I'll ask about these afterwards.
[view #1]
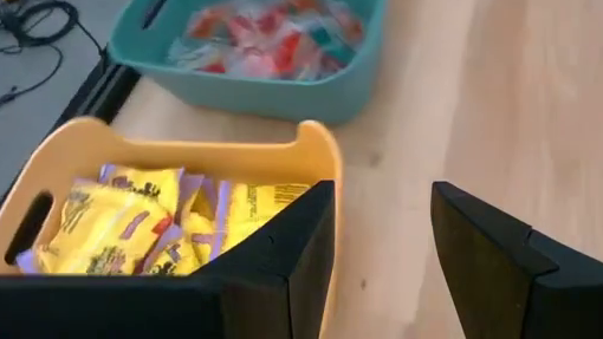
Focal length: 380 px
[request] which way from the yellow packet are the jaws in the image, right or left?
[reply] right
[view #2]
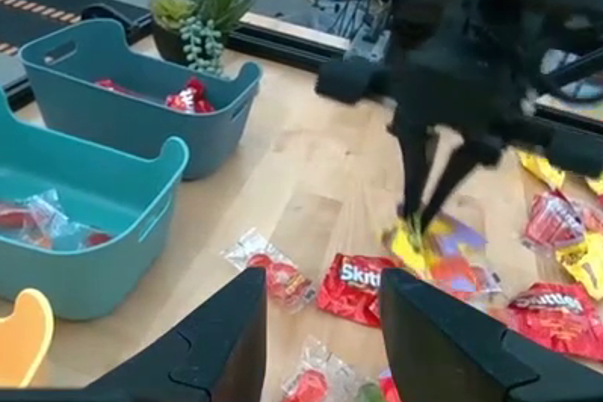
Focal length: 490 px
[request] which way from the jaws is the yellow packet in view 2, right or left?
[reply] right
